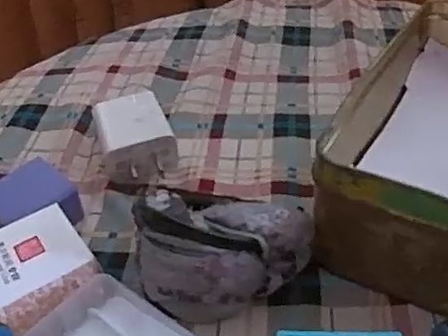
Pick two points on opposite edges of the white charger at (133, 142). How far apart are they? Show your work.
True size ~ 3.8 cm
Endpoints: (99, 152), (172, 131)
Apparent size = sqrt((172 - 99)**2 + (152 - 131)**2) = 76 px
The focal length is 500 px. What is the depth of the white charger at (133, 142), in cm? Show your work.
Distance from the camera = focal length * true size / apparent size = 500 * 3.8 / 76 = 25.0 cm
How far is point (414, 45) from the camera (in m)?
0.280
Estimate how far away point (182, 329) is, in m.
0.152
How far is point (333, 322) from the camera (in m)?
0.177
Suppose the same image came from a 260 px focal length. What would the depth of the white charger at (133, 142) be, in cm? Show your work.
Distance from the camera = focal length * true size / apparent size = 260 * 3.8 / 76 = 13.0 cm
